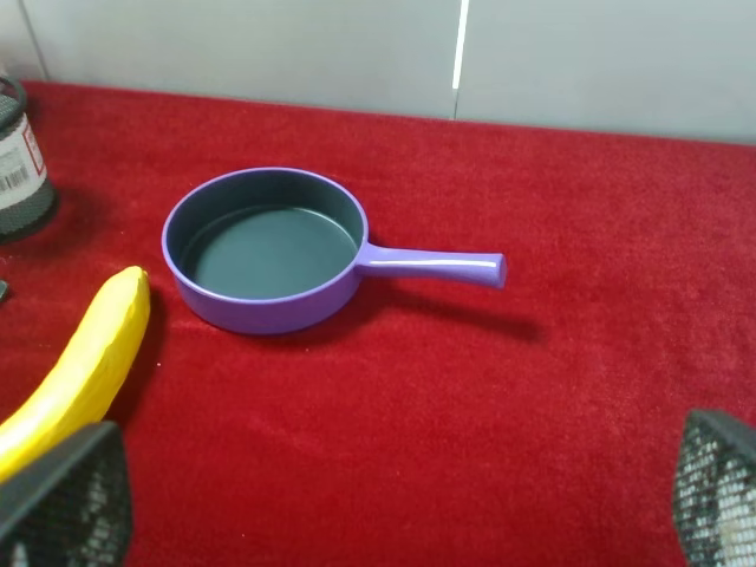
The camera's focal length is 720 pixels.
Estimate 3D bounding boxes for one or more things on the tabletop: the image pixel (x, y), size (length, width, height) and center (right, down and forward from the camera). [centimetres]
- purple frying pan: [271, 249], [22.7, 14.6, 5.5], [-3.8, -3.3, 52.5] cm

